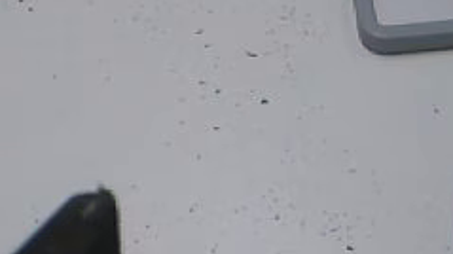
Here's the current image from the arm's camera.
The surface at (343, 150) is 0.0 centimetres above the work surface.
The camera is 32.8 centimetres above the work surface.
